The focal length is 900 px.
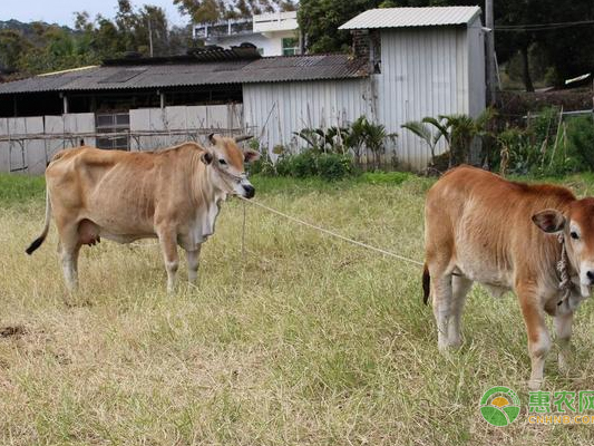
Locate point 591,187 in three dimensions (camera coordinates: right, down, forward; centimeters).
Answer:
(442, -53, 1353)

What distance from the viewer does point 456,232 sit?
208 inches

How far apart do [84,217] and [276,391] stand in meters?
4.43

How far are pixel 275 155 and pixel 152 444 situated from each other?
16349 millimetres

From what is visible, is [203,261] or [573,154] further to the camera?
[573,154]

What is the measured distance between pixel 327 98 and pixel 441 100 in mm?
2569

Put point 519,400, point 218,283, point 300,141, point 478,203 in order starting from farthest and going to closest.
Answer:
point 300,141 → point 218,283 → point 478,203 → point 519,400

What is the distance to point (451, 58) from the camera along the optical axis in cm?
1901

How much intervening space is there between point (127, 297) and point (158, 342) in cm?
154

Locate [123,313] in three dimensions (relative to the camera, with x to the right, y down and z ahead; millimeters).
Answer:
(-1297, 678, 6746)

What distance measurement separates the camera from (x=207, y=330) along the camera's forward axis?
595cm

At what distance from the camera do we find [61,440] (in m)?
4.22

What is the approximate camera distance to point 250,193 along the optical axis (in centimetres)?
784

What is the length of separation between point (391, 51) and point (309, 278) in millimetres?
12771

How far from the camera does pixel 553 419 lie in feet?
13.7

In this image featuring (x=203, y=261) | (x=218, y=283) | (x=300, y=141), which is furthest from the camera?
(x=300, y=141)

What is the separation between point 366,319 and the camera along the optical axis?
18.7ft

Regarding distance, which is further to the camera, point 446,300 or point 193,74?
point 193,74

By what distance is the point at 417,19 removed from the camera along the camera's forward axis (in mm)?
19174

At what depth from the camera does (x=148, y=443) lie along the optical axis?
13.6 feet

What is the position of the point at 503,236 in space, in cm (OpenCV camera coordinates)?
(113, 8, 495)

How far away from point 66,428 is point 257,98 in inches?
660
